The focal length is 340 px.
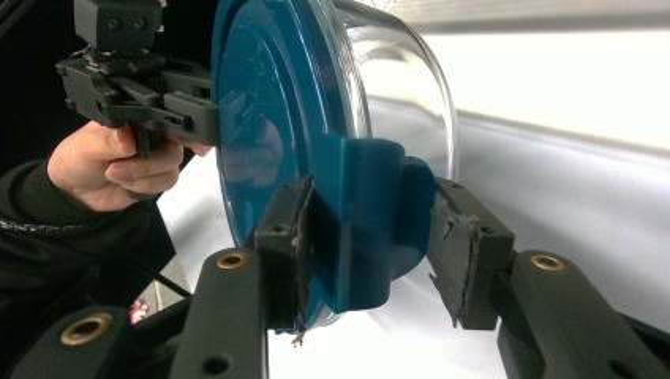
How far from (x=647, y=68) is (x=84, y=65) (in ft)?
1.093

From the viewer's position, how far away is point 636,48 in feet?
0.641

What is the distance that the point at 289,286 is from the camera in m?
0.068

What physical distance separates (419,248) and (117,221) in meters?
0.328

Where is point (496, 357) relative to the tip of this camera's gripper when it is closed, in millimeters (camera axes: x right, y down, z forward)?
(70, 76, 54)

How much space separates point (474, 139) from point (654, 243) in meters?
0.118

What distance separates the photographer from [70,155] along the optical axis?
25.8 cm

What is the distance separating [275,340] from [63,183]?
0.214 meters

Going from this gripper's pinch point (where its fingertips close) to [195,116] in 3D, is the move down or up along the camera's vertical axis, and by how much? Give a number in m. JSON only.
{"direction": "up", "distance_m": 0.048}

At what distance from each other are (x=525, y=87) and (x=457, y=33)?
10.3cm

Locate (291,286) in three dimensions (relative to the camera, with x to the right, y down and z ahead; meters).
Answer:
(-0.009, 0.019, 0.068)

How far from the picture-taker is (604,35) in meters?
0.212

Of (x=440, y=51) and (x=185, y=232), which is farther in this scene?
(x=185, y=232)

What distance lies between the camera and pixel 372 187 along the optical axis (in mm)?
81

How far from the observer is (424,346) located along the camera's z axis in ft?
0.621

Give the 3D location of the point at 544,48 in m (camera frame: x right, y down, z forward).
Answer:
(0.144, -0.097, 0.234)

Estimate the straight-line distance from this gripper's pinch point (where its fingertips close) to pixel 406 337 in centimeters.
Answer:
12.1

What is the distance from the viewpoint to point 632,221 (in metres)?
0.164

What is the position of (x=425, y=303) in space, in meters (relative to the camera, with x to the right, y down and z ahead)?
(0.054, 0.068, 0.202)

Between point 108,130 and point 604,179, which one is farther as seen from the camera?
point 108,130

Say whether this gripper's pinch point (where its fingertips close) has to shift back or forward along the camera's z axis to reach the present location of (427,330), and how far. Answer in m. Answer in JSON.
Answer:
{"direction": "forward", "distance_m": 0.081}

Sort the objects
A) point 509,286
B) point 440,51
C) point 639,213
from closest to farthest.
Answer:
point 509,286, point 639,213, point 440,51

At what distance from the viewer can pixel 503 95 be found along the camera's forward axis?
23.4 cm

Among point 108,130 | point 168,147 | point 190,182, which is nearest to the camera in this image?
point 108,130

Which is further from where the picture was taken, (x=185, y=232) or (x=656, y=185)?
(x=185, y=232)

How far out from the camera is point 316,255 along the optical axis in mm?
91

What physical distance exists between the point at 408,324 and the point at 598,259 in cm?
10.2
